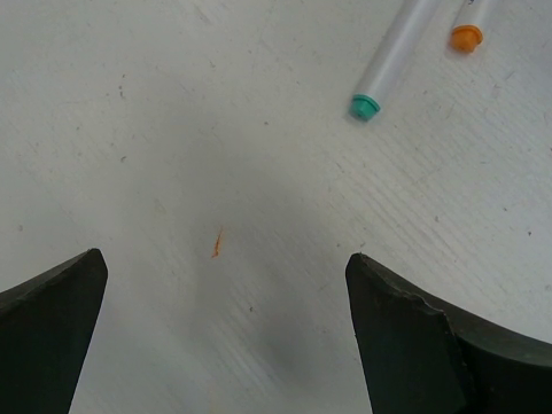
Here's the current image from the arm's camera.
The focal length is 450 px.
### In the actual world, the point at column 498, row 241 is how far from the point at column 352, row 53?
About 4.1 inches

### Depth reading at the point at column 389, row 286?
About 4.5 inches

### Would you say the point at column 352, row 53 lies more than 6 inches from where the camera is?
Yes

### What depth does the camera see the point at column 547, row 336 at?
About 7.7 inches

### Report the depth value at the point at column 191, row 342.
About 8.3 inches

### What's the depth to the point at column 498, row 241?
About 7.8 inches

